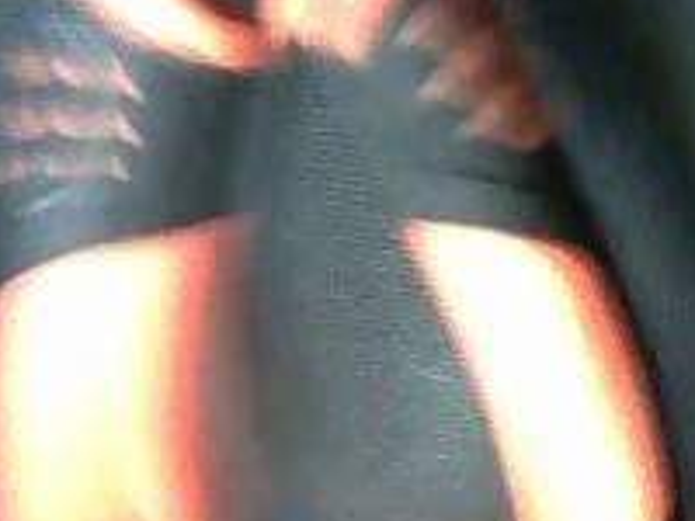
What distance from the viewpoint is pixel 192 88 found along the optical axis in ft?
0.412

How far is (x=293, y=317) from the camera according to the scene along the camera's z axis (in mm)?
134

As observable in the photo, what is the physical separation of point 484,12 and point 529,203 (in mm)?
19

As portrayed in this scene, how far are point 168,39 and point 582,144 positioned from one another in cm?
4.4

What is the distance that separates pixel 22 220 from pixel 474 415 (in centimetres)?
5.9

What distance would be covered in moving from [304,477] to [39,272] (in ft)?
0.127

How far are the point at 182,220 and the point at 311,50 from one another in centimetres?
2.5

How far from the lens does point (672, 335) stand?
0.384ft

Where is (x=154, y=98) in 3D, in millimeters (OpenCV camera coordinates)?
(-19, -17, 127)

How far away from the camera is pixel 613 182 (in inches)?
4.51

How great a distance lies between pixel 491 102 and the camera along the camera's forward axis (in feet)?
0.364

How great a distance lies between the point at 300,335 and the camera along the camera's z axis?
0.442 feet

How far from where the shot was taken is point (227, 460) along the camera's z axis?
0.144m

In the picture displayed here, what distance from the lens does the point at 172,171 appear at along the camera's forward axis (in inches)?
5.10

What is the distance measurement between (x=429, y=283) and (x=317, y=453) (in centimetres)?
2.7

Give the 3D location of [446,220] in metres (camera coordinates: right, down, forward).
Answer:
(0.010, -0.004, 0.114)

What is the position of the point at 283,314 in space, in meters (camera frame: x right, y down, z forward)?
(-0.007, 0.006, 0.135)

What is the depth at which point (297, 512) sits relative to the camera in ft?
0.467
